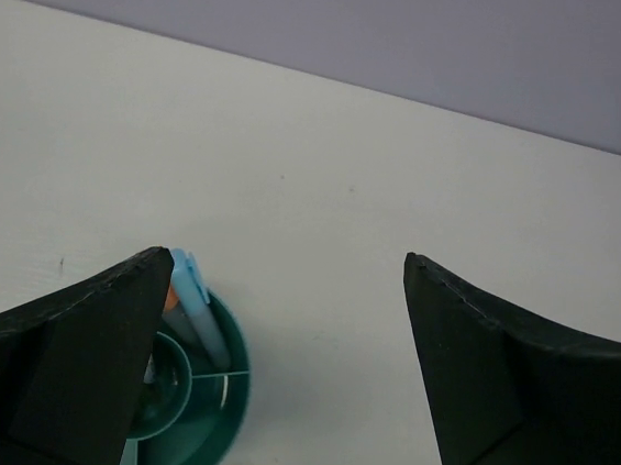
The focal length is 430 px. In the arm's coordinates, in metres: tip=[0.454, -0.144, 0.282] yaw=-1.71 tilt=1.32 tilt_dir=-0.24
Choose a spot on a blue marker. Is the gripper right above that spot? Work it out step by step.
Blue marker: at (186, 279)
Going straight down, the gripper lands at: (201, 333)
Error right in the picture: about -0.019 m
Error up in the picture: about 0.027 m
Picture right, in the arm's axes = (cos(yaw), sin(yaw)) = (cos(-1.71), sin(-1.71)) = (-0.139, -0.990)
Picture up, in the arm's axes = (-sin(yaw), cos(yaw)) = (0.990, -0.139)
Move = error right * picture right + error up * picture up = -0.019 * (-0.139, -0.990) + 0.027 * (0.990, -0.139) = (0.029, 0.015) m
Target = tip + move = (0.454, -0.144) + (0.029, 0.015) = (0.483, -0.129) m
Distance to move = sqrt(0.029^2 + 0.015^2) = 0.033 m
Lined up (within 0.02 m)? 0.033 >= 0.02, so no
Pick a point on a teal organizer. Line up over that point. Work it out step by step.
Teal organizer: at (190, 442)
Going straight down, the gripper lands at: (201, 333)
Error right in the picture: about 0.008 m (measured parallel to the ground, though from here the point appears left of the landing spot)
Error up in the picture: about -0.074 m
Picture right, in the arm's axes = (cos(yaw), sin(yaw)) = (cos(-1.71), sin(-1.71)) = (-0.139, -0.990)
Picture up, in the arm's axes = (-sin(yaw), cos(yaw)) = (0.990, -0.139)
Move = error right * picture right + error up * picture up = 0.008 * (-0.139, -0.990) + (-0.074) * (0.990, -0.139) = (-0.074, 0.002) m
Target = tip + move = (0.454, -0.144) + (-0.074, 0.002) = (0.380, -0.142) m
Distance to move = sqrt((-0.074)^2 + 0.002^2) = 0.074 m
Lined up already (within 0.02 m)? 0.074 >= 0.02, so no
